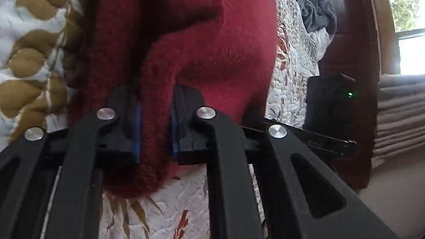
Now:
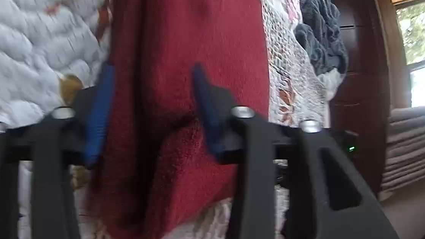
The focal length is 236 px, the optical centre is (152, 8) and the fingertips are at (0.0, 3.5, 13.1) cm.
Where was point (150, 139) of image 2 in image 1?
[160, 27]
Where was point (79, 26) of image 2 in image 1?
out of view
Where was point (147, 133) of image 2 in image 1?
[156, 21]
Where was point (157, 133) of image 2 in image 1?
[168, 23]
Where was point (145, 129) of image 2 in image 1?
[154, 18]
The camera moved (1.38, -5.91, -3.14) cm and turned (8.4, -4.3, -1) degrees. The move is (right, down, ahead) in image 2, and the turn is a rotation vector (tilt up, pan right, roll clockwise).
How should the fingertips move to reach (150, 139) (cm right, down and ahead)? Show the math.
Same point in image 1: (160, 27)
Lens distortion: too large to triangulate
Depth by eye: about 14.5 cm
Right of the camera: about -0.1 cm
Down from the camera: about 9.0 cm
From the fingertips = (right, down, depth) - fingertips = (-0.1, 9.0, 14.5) - (0.0, 3.5, 13.1) = (-0.1, 5.5, 1.4) cm
Between the fingers? no
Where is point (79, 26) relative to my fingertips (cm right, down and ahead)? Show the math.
Same point in image 1: out of view, so can't triangulate
Depth by eye: about 15.0 cm
Right of the camera: about -4.8 cm
Down from the camera: about 1.2 cm
From the fingertips = (right, down, depth) - fingertips = (-4.8, 1.2, 15.0) - (0.0, 3.5, 13.1) = (-4.8, -2.3, 1.9) cm
Between the fingers? no
